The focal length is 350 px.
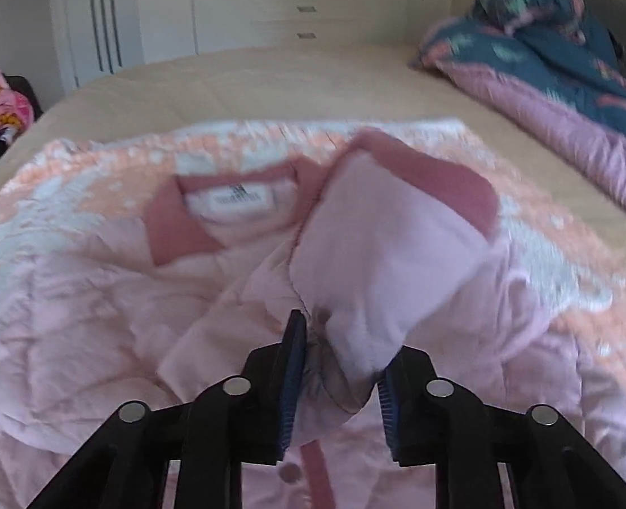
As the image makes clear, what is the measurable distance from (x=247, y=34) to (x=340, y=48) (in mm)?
1081

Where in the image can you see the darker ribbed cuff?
(429, 173)

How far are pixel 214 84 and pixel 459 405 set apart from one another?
1.043 m

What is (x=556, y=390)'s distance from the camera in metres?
0.208

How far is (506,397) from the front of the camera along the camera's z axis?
0.218 meters

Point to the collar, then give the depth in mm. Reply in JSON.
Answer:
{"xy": [182, 223], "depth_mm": 355}

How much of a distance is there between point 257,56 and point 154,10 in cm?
133.4

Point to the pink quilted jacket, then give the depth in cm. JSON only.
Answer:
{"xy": [125, 307], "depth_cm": 28.8}

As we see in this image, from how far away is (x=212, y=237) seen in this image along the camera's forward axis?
0.348 meters

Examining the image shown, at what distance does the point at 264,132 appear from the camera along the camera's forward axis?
58.1 centimetres

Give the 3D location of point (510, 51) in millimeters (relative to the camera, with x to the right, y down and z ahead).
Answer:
(588, -614, 791)

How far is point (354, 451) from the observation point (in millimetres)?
202

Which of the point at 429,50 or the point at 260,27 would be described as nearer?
the point at 429,50

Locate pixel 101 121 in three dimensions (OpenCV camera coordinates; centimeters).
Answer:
(-55.7, -33.3, 73.1)

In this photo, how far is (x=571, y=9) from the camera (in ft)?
2.221

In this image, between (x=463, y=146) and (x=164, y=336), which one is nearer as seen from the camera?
(x=164, y=336)

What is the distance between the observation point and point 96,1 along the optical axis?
73.88 inches

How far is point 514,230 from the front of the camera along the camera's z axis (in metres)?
0.400

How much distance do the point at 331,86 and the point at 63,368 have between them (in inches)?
34.96
